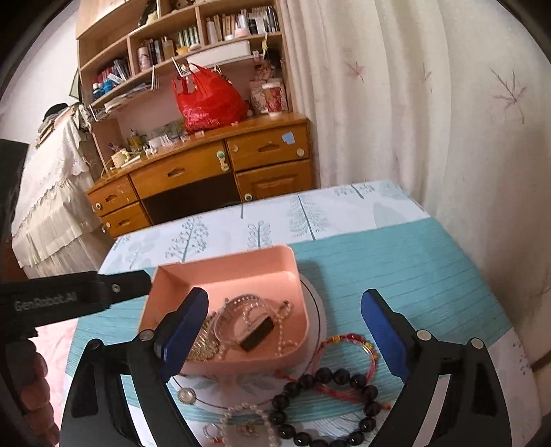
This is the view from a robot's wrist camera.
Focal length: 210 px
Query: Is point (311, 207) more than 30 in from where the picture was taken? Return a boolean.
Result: False
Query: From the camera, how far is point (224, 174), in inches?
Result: Roughly 37.2 in from the viewpoint.
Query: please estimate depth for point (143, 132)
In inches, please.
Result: Maybe 44.2 in.
